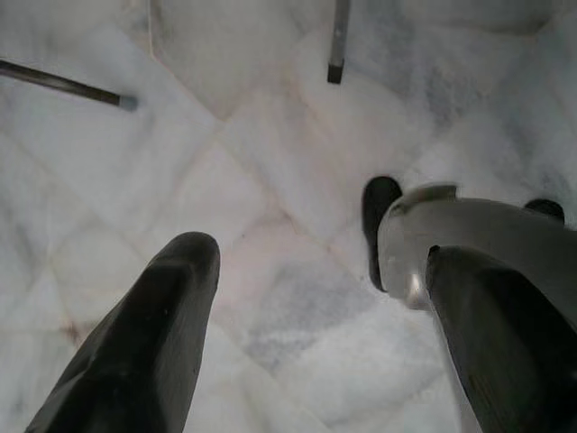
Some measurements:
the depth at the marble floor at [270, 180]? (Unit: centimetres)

64

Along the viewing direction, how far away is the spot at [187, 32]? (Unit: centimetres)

61

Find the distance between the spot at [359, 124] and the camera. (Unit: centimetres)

61

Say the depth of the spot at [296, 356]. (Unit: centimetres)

67

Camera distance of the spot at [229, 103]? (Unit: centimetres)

62

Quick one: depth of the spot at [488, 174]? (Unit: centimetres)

60

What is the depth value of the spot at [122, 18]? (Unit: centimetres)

62

